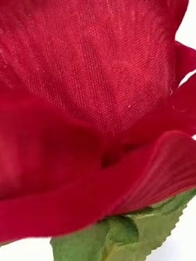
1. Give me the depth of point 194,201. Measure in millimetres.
230
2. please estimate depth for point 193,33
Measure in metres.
0.270
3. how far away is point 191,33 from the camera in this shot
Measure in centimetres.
26.9
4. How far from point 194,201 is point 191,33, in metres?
0.147
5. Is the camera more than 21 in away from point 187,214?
no
